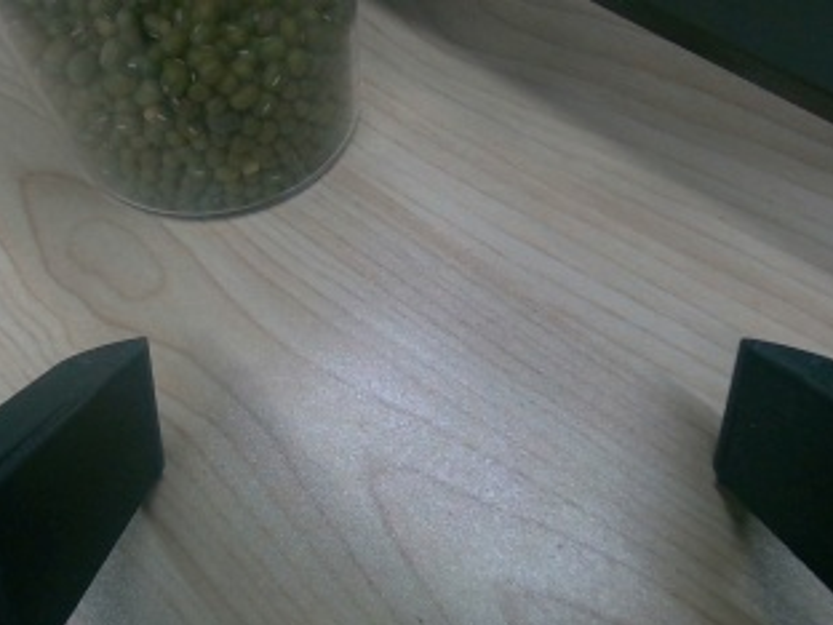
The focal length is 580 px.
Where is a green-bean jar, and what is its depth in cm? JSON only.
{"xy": [196, 86], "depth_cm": 8.9}
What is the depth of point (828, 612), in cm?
8.0
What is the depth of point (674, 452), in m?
0.091
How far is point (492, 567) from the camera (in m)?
0.083
